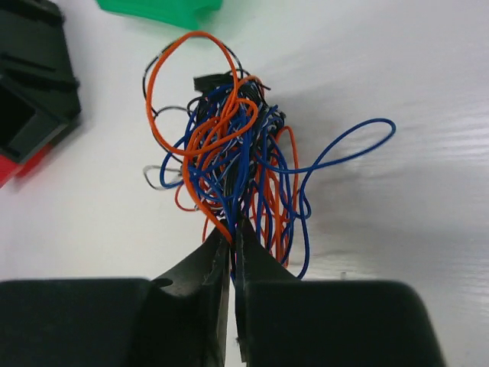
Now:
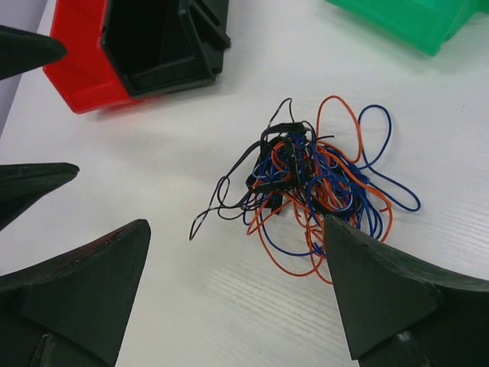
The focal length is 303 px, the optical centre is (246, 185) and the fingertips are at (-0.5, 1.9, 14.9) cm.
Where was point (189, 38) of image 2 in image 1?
[24, 96]
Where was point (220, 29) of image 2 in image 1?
[59, 73]
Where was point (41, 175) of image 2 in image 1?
out of view
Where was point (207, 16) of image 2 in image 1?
[37, 69]
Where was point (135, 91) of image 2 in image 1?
[17, 157]
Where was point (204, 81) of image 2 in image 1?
[60, 127]
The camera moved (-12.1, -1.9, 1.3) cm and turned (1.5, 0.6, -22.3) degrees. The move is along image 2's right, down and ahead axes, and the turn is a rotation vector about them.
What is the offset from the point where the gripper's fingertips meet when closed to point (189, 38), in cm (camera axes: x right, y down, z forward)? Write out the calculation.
In image 1: (24, 96)
Lens distortion: small
Corrected for the turn = (24, 96) rotated by (-1.5, -0.6, 22.3) degrees = (70, 26)
Shift in x = 70 − 189 = -119 px
Pixels from centre = 70 − 246 = -176 px
Depth = (focal length × move right − pixels from centre × move ahead) / shift = (303 × (-12.1) − (-176) × 1.3) / (-119) = (-3666.3 − (-228.8)) / (-119) = -3437.5 / (-119) = 28.9 cm
Right of the camera = (x − centre x) × depth / focal length = (189 − 246) × 28.9 / 303 = -5.4 cm
Down from the camera = (y − centre y) × depth / focal length = (38 − 185) × 28.9 / 303 = -14.0 cm
Offset = (right, down, depth) − fingertips = (-5.4, -14.0, 28.9) − (-0.5, 1.9, 14.9) = (-4.9, -15.9, 14.0) cm
If I closed now, would that point be between the fingertips? no
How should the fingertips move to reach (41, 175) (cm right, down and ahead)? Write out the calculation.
In image 1: out of view, so can't triangulate
Estimated depth ≈ 16.4 cm
Right of the camera = (x − centre x) × depth / focal length = (41 − 246) × 16.4 / 303 = -11.1 cm
Down from the camera = (y − centre y) × depth / focal length = (175 − 185) × 16.4 / 303 = -0.5 cm
Offset = (right, down, depth) − fingertips = (-11.1, -0.5, 16.4) − (-0.5, 1.9, 14.9) = (-10.6, -2.4, 1.5) cm
If I closed now, would that point be between the fingertips? no
